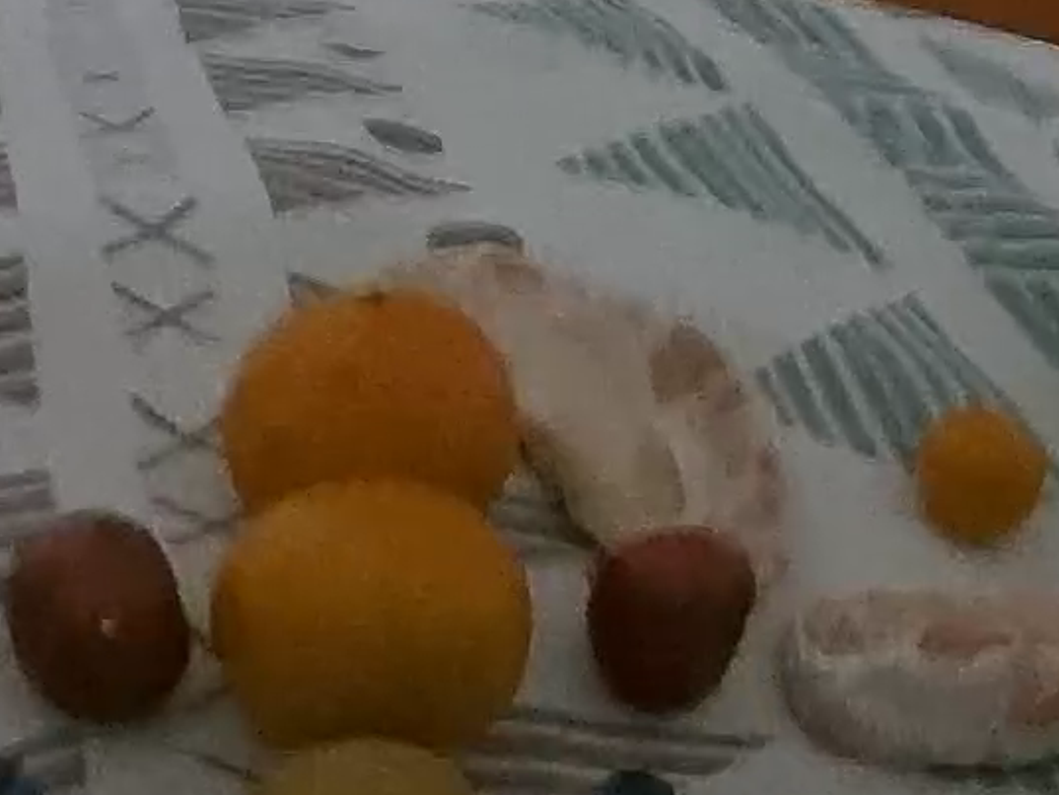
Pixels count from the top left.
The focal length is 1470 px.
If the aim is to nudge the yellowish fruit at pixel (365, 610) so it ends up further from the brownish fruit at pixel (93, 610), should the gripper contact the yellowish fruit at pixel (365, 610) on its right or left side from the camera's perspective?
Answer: Left.
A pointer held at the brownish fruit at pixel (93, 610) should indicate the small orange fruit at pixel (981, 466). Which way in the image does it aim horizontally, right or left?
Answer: Right.
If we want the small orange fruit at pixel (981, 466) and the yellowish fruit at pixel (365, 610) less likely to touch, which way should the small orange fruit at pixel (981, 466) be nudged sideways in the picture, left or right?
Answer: Right.
